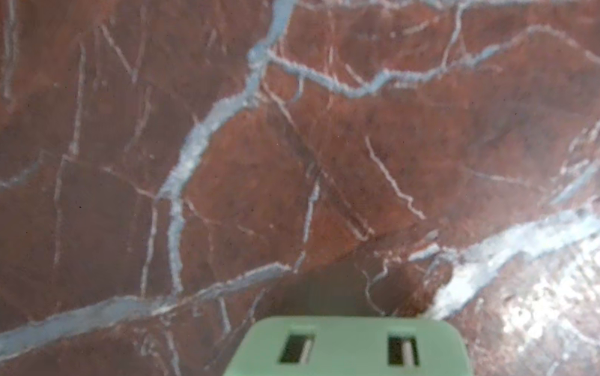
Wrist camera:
What's the distance from my viewpoint to the spot at column 125, row 137? Answer in inches.
~3.9 inches
Compute the depth of the spot at column 66, row 225 in camera coordinates. Answer in inches.
~4.1 inches
I want to know how far the spot at column 214, row 208 is from the camera. Answer in inches.
~3.9 inches
Looking at this photo, what's the depth of the spot at column 202, row 259? Answer in inches.
~4.0 inches
Is the separation between the spot at column 431, row 130 and the camera under 6 inches? True or false?
true
How far back from the lens is the spot at column 292, row 46? Answer in inches.
~3.6 inches
Work out how far the spot at column 598, row 3 is from the camera's viewpoint. Answer in inches.
~3.2 inches
Q: distance between the spot at column 598, row 3 and the spot at column 292, row 46? Answer in inches.
~2.1 inches
